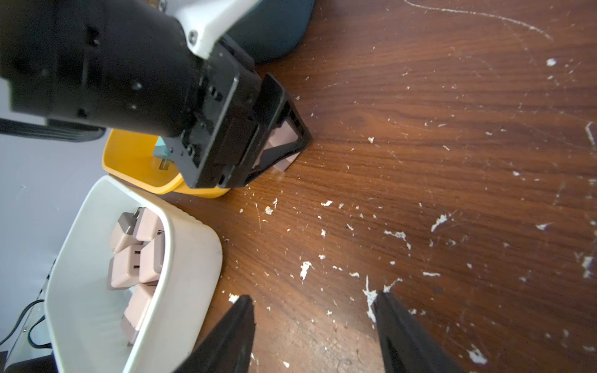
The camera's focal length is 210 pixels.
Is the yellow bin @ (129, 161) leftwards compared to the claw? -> yes
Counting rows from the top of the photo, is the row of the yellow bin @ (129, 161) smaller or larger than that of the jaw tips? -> smaller
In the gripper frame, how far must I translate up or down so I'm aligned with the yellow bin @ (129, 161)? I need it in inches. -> down: 0.9 in
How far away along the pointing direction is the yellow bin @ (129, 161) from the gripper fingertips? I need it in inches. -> roughly 9.6 in
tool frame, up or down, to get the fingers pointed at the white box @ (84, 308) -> down
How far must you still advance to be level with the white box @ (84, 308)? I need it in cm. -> roughly 10.8 cm
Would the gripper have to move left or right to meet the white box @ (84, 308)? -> left
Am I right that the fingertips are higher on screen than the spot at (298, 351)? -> yes
